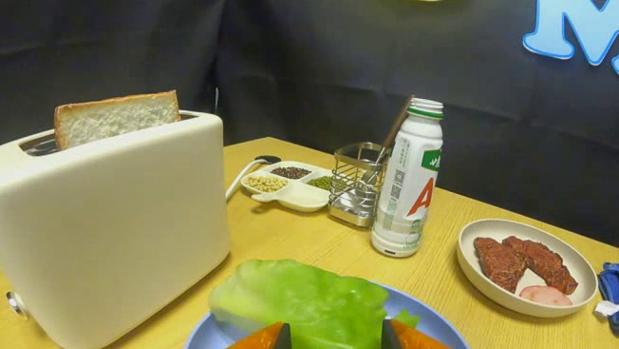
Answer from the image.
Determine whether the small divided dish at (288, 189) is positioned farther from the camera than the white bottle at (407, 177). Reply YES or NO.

YES.

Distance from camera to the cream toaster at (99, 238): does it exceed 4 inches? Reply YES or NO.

YES.

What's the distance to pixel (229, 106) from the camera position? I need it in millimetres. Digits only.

880

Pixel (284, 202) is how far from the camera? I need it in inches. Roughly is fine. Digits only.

18

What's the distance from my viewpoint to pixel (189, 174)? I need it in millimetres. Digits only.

229

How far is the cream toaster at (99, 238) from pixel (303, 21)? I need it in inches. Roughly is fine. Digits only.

29

